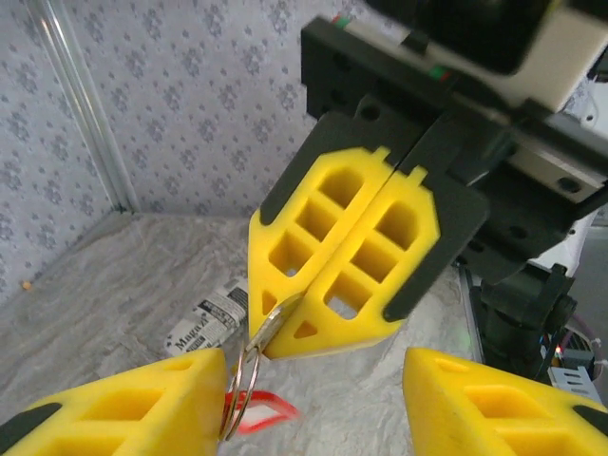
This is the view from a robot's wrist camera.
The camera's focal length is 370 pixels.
How far into the scene is pixel 390,175, counting from the camera, in inches?
Around 3.9 inches
How much extra depth does pixel 548,76 have over pixel 30,425, in inches?
Around 1.3 inches
From where this photo was taken, how far away is pixel 224,213, in inches?
Around 33.9 inches
How far back from the lens is pixel 310,398, in inches?
Around 17.4 inches
Of pixel 90,354 and pixel 138,232, which lies nearer to the camera?
Pixel 90,354
